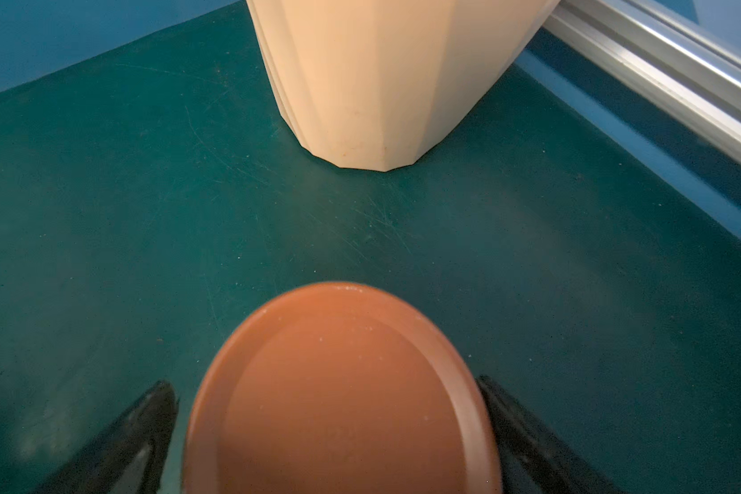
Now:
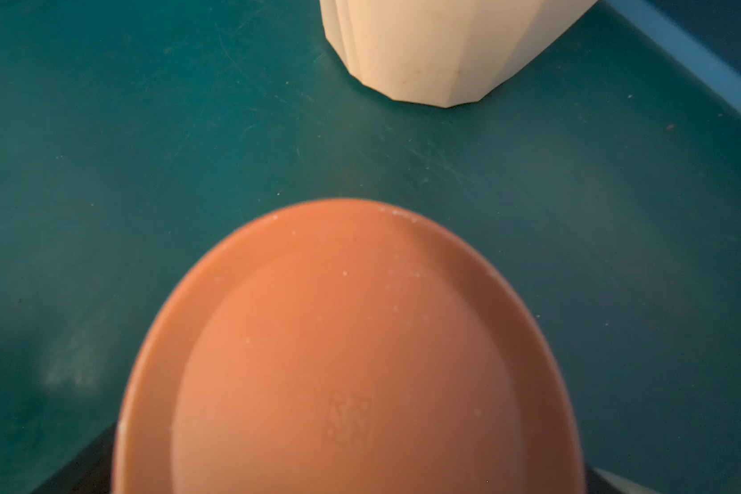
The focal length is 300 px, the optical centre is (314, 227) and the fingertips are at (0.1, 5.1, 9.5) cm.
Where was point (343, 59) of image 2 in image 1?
[295, 135]
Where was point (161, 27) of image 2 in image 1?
[137, 112]
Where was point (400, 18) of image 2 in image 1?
[328, 112]
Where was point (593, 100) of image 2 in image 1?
[512, 156]
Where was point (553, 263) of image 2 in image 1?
[482, 306]
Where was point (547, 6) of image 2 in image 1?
[439, 102]
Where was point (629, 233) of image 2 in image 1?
[547, 274]
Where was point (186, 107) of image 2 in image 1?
[158, 183]
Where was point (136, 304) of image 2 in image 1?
[108, 369]
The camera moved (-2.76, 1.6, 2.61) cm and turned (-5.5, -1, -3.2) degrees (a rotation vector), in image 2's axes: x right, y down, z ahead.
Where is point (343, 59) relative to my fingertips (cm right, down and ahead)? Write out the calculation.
Same point in image 1: (295, 135)
Lens distortion: small, but non-square pixels can throw off triangulation
Estimated depth ≈ 21.7 cm
Right of the camera ≈ 2.1 cm
Down from the camera ≈ -11.3 cm
Offset = (right, down, depth) - fingertips = (2.1, -11.3, 21.7) - (0.1, 5.1, 9.5) = (2.0, -16.4, 12.2) cm
Between the fingers? no
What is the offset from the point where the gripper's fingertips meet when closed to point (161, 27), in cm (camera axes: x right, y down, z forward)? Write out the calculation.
Same point in image 1: (137, 112)
Lens distortion: small, but non-square pixels can throw off triangulation
Estimated depth ≈ 23.1 cm
Right of the camera ≈ -11.9 cm
Down from the camera ≈ -14.3 cm
Offset = (right, down, depth) - fingertips = (-11.9, -14.3, 23.1) - (0.1, 5.1, 9.5) = (-12.0, -19.4, 13.6) cm
Between the fingers? no
